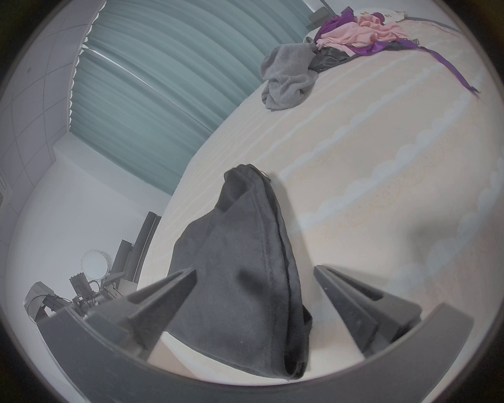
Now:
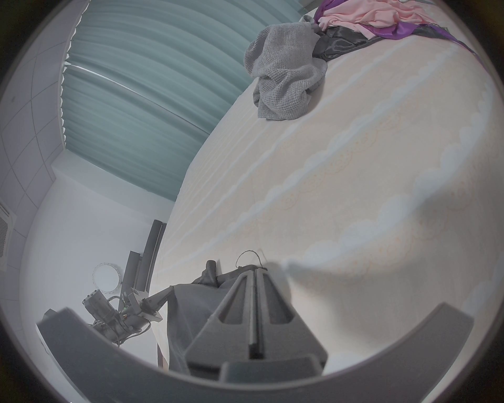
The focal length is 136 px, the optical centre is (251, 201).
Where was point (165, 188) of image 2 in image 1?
[163, 181]
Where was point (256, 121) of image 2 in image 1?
[262, 113]
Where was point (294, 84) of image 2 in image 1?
[292, 85]
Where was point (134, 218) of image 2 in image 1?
[128, 208]
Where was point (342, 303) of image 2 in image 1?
[319, 173]
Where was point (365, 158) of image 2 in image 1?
[327, 117]
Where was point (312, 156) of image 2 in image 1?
[299, 123]
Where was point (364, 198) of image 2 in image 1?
[325, 131]
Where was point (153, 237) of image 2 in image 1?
[147, 228]
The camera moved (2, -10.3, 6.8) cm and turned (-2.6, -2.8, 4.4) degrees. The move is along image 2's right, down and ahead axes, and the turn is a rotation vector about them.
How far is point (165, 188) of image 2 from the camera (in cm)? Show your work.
Same point in image 1: (163, 181)
Lens distortion: too large to triangulate
Depth ≈ 213.0 cm
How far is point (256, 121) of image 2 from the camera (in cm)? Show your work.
Same point in image 1: (262, 113)
Lens distortion: too large to triangulate
Depth ≈ 29.4 cm
